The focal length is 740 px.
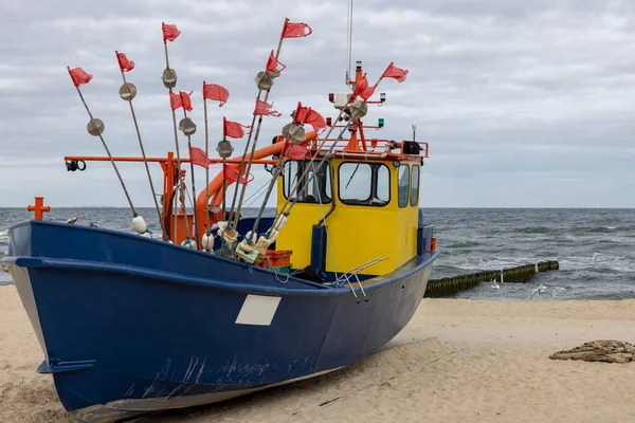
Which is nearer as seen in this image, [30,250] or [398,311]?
[30,250]

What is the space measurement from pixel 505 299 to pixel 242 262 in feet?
53.1

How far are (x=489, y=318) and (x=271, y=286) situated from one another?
10.3 m

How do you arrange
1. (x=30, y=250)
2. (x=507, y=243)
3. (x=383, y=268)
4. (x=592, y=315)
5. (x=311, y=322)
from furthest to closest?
(x=507, y=243)
(x=592, y=315)
(x=383, y=268)
(x=311, y=322)
(x=30, y=250)

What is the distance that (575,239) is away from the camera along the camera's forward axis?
47.2 m

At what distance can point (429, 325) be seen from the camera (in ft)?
48.3

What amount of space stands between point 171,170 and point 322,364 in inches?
137

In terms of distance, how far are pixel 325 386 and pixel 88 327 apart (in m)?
3.38

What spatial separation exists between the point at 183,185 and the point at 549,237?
146 feet

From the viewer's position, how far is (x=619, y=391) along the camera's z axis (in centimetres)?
835

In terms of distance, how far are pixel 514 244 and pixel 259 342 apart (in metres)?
39.1

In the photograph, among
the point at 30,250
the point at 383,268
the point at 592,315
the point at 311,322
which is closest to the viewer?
the point at 30,250

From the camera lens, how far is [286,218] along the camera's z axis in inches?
288

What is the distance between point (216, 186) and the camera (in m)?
13.0

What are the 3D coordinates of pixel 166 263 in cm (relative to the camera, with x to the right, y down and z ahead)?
(-121, 42, 593)

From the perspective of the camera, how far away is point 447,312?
57.8 feet

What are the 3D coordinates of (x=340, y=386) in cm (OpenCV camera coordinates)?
(26, 198, 839)

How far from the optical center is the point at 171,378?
6332 mm

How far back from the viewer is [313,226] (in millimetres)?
9148

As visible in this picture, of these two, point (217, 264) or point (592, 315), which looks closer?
point (217, 264)

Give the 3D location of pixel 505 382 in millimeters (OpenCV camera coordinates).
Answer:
(2244, 2042, 8852)

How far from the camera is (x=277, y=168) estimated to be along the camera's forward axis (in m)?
7.00

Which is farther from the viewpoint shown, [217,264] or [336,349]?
[336,349]
